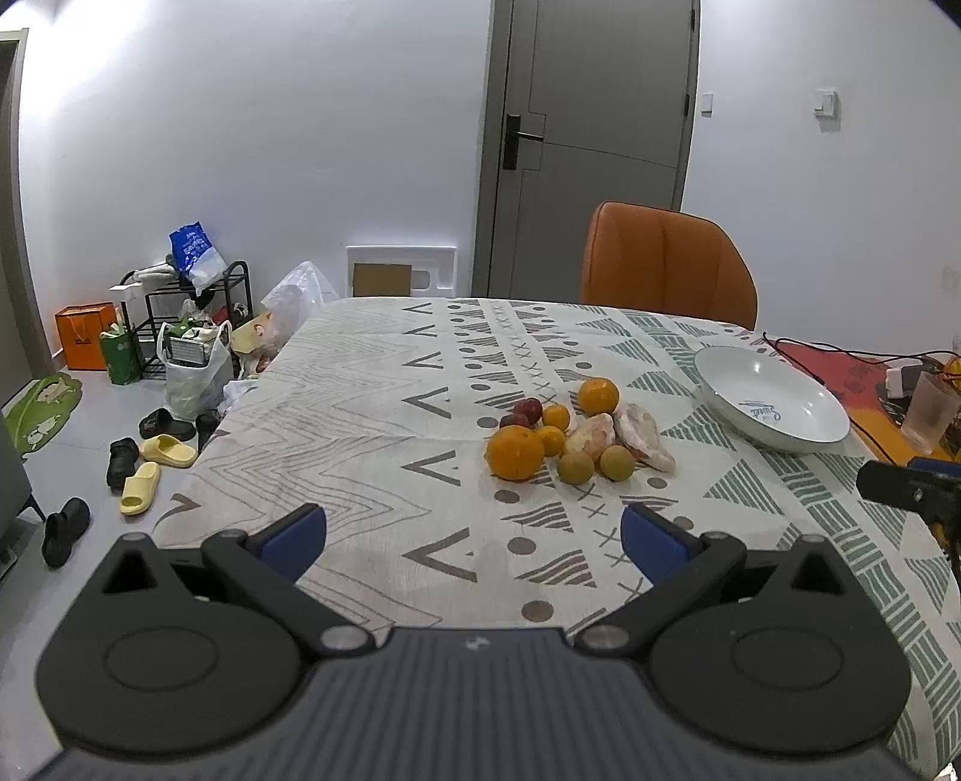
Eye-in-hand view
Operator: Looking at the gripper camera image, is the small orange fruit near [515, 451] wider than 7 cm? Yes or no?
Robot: no
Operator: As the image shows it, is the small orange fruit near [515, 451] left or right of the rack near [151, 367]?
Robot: right
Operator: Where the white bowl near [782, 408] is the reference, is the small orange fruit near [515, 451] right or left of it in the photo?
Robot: left
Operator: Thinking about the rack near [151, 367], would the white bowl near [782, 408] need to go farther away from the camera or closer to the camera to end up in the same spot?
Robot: farther
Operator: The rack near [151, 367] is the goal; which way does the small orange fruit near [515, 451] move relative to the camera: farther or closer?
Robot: farther
